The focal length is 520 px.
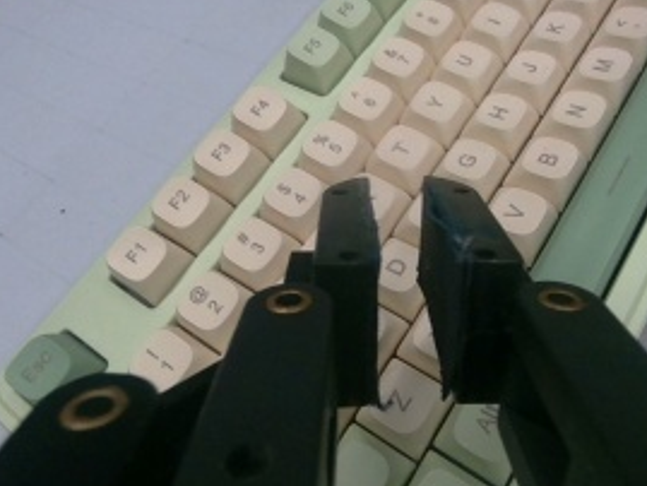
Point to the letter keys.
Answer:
(484, 102)

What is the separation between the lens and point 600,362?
6.2cm

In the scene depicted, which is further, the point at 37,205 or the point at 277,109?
the point at 37,205

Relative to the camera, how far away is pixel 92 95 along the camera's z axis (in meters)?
0.257

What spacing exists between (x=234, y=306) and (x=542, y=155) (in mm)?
92

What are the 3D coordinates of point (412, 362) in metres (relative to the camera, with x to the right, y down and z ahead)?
(0.021, 0.028, 0.123)

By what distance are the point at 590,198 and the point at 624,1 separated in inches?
2.96

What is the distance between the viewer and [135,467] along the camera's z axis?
2.18 inches

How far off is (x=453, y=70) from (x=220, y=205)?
0.082m

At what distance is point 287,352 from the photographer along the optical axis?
67 millimetres

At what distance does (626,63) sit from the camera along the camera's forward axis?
14.5 cm

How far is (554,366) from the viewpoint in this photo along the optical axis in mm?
63

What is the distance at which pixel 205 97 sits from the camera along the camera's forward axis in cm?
23.5

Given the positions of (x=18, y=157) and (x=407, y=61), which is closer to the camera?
(x=407, y=61)

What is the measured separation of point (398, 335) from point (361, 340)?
0.145 ft

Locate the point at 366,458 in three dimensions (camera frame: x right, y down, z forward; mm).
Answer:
(10, 47, 113)

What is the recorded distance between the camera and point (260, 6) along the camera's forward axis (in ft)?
0.843

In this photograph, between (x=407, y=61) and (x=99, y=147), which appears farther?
(x=99, y=147)
